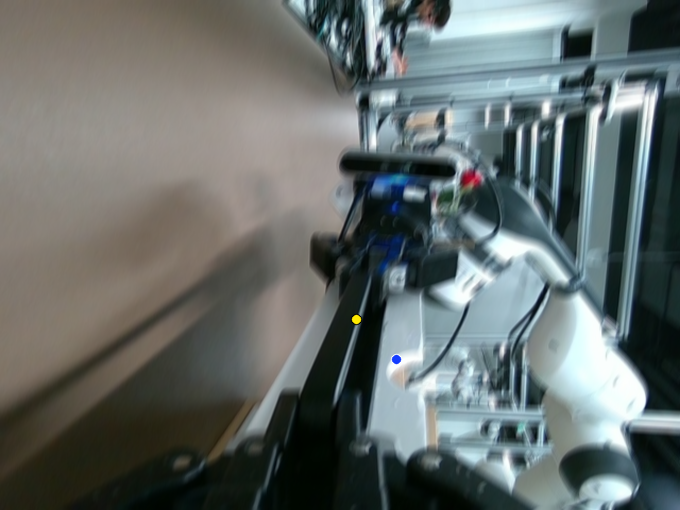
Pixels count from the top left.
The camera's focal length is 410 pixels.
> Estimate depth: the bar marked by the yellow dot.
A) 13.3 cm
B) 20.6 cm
B
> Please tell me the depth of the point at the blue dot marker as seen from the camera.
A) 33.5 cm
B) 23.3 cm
B
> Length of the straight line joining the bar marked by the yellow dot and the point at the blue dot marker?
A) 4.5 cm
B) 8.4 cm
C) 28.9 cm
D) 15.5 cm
A
